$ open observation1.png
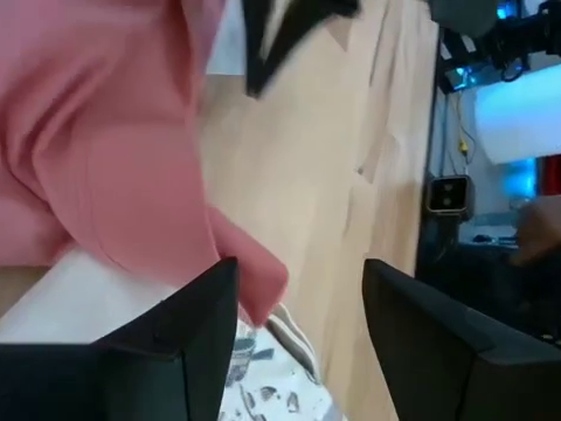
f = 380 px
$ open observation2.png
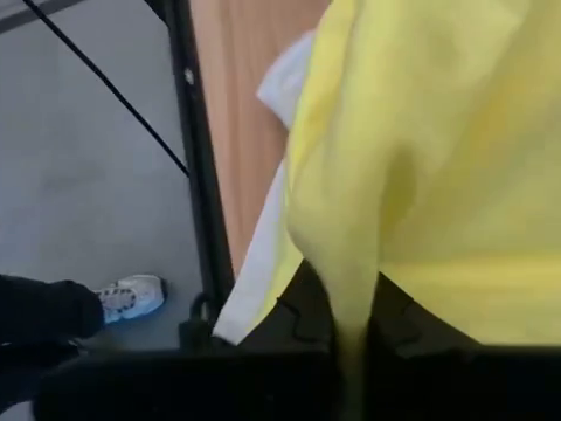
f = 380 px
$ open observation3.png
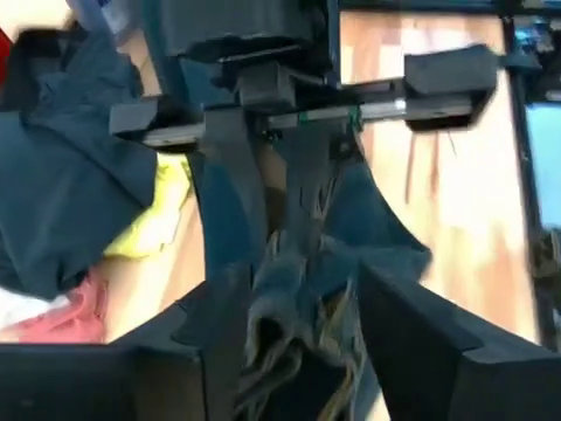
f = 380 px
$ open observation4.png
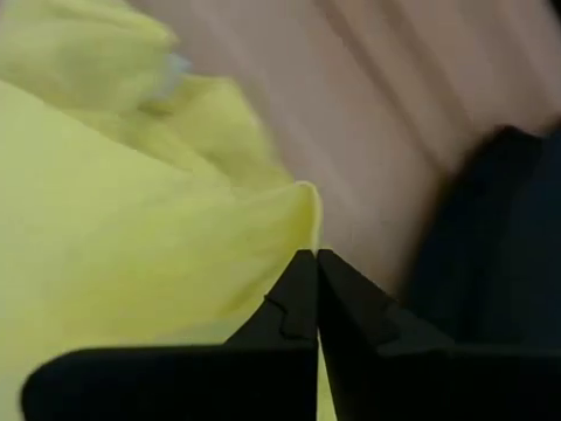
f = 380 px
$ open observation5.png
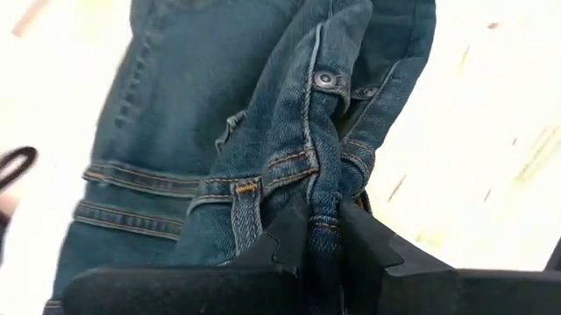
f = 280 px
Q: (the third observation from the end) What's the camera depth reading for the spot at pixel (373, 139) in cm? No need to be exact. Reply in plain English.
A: The spot at pixel (373, 139) lies at roughly 53 cm from the camera.
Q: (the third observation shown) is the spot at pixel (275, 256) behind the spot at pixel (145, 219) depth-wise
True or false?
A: False.
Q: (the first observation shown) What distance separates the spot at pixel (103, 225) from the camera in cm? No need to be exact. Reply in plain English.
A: The spot at pixel (103, 225) appears at a camera distance of 16 cm.
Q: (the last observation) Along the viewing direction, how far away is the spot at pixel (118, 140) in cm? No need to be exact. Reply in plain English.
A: The spot at pixel (118, 140) is at a depth of 17 cm.
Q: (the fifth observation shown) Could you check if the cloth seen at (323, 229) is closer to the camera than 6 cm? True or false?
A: False.
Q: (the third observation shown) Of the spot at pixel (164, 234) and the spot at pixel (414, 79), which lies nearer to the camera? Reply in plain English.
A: Looking at the spot at pixel (164, 234) and the spot at pixel (414, 79), the camera sits closer to the spot at pixel (414, 79).
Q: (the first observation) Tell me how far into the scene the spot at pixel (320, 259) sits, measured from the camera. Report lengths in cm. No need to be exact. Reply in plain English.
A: The range from the camera to the spot at pixel (320, 259) is 30 cm.
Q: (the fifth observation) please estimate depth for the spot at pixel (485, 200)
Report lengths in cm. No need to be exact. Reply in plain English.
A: The estimated depth of the spot at pixel (485, 200) from the camera is 23 cm.
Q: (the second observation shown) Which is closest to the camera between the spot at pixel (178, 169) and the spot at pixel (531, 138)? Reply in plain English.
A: Of the spot at pixel (178, 169) and the spot at pixel (531, 138), the shallower in depth is the spot at pixel (531, 138).
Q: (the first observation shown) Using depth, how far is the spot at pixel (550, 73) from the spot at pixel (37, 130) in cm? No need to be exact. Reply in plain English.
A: A string stretched from the spot at pixel (550, 73) to the spot at pixel (37, 130) would measure 354 cm.
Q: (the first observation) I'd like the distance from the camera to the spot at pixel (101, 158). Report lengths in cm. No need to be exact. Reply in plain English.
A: The spot at pixel (101, 158) lies at roughly 16 cm from the camera.
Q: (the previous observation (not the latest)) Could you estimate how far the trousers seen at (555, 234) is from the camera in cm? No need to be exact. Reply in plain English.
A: The trousers seen at (555, 234) lie at roughly 19 cm from the camera.
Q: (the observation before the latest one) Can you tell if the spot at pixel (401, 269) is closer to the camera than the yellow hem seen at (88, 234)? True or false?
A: False.
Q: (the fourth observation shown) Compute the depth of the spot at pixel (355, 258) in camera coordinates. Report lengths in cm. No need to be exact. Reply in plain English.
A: From the look of it, the spot at pixel (355, 258) is 25 cm from the camera.
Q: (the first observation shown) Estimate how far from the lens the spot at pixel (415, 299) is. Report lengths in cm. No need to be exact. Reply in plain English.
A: The spot at pixel (415, 299) appears at a camera distance of 8 cm.
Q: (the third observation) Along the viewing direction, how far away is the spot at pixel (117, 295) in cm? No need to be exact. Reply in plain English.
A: The z-distance from the camera to the spot at pixel (117, 295) is 45 cm.
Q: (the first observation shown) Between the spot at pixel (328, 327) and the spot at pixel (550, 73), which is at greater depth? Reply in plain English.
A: Depth comparison of the spot at pixel (328, 327) and the spot at pixel (550, 73): the farther is the spot at pixel (550, 73).
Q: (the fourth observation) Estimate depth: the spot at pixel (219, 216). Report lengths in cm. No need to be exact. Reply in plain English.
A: From where the picture was taken, the spot at pixel (219, 216) is about 19 cm away.
